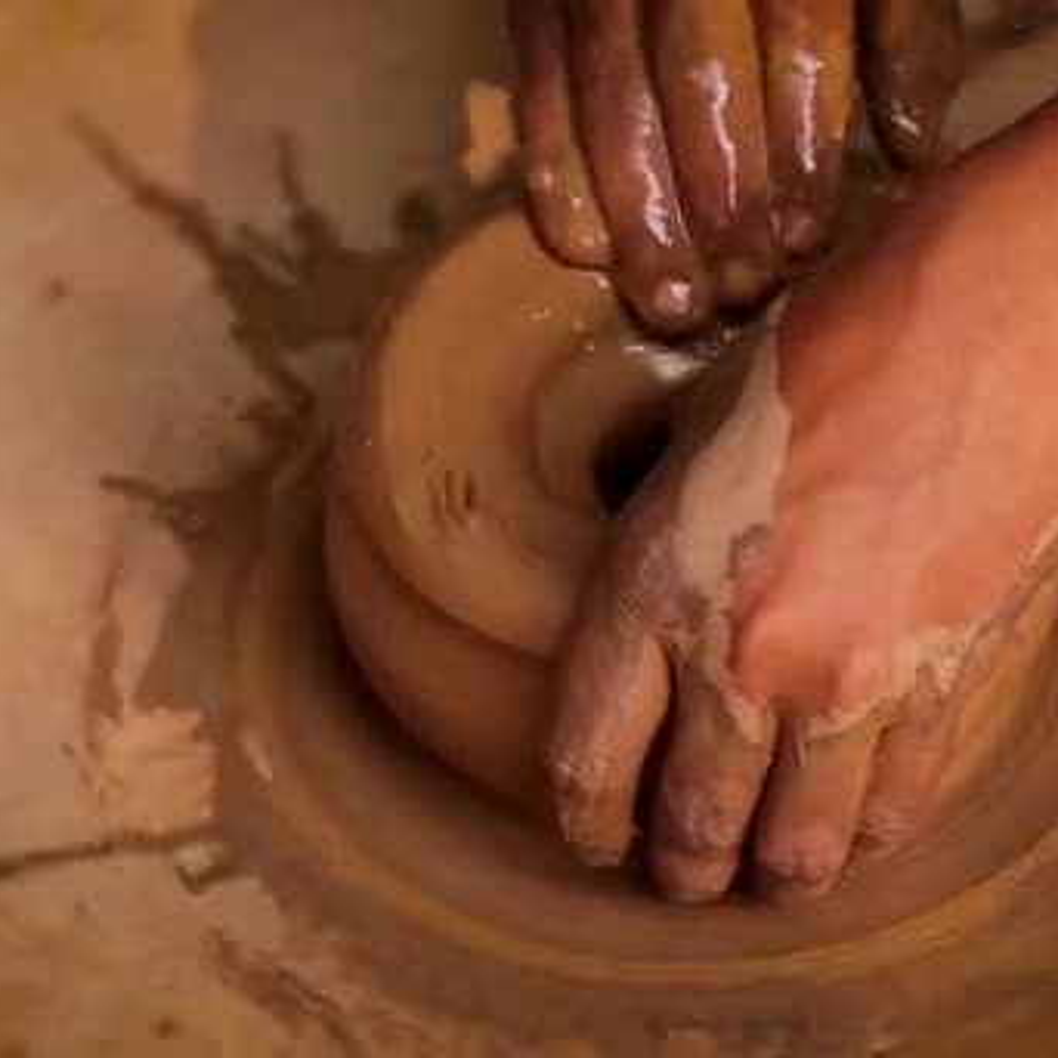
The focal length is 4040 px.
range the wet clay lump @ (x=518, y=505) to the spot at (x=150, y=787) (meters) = 0.142
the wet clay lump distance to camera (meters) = 1.092
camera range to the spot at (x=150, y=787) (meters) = 1.144
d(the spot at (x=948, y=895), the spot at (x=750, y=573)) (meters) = 0.144
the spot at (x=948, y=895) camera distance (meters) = 1.111
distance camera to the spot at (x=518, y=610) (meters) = 1.067
